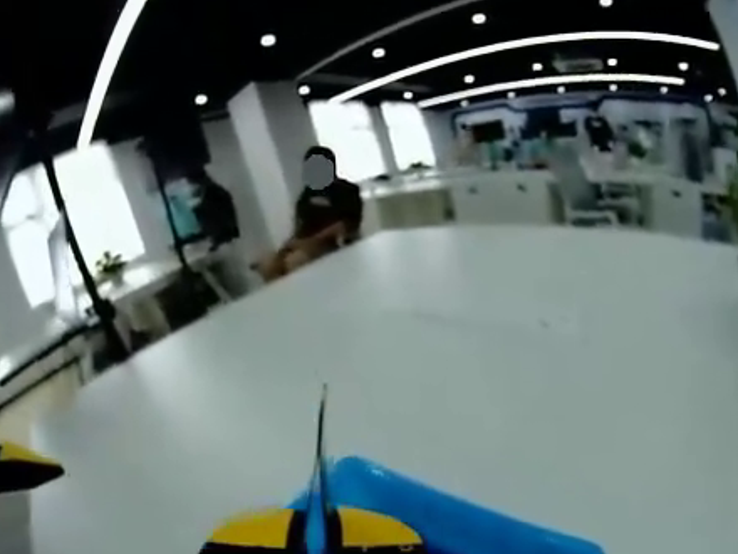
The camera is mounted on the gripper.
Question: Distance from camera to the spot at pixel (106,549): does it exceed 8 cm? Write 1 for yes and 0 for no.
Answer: 1

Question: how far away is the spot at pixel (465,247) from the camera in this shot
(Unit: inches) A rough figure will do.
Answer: approximately 33 in

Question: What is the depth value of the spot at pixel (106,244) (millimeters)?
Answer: approximately 3127 mm

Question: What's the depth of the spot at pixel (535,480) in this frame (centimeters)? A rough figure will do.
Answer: approximately 20 cm

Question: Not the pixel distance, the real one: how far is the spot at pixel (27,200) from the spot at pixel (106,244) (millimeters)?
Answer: approximately 1132 mm

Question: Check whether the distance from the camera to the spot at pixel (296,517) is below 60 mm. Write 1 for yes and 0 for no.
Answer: 0

